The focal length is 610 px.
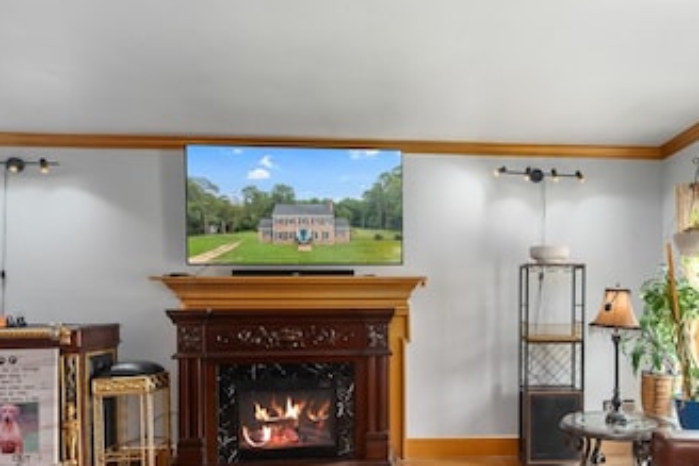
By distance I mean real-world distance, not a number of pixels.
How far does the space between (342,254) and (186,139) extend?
1.53 m

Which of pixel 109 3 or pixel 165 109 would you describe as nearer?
pixel 109 3

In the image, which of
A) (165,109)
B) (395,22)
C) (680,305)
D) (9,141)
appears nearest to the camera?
(395,22)

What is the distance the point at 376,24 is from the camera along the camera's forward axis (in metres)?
3.01

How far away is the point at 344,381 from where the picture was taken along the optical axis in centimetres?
486

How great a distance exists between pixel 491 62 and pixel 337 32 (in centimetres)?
85

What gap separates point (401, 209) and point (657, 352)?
2331 millimetres

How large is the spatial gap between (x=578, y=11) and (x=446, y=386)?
3273mm

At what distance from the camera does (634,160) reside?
508 centimetres

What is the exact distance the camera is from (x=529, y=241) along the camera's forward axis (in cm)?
510

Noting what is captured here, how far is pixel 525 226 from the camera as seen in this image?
511cm

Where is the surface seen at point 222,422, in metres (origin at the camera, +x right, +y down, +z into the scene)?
(-0.94, 1.47, 4.84)

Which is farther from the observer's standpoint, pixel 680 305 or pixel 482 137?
pixel 482 137

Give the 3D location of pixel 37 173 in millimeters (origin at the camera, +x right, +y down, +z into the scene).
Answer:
(-2375, -429, 5465)

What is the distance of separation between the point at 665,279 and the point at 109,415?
447 centimetres

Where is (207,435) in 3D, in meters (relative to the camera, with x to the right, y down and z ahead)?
(-1.03, 1.54, 4.76)

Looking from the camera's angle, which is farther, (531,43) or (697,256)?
(697,256)

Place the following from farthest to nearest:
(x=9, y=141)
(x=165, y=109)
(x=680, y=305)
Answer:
(x=9, y=141)
(x=165, y=109)
(x=680, y=305)

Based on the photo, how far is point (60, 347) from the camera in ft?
15.2

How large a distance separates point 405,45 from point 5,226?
3.79 meters

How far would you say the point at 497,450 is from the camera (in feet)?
16.1

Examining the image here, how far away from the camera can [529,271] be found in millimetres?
5061

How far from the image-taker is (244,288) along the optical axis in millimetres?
4960
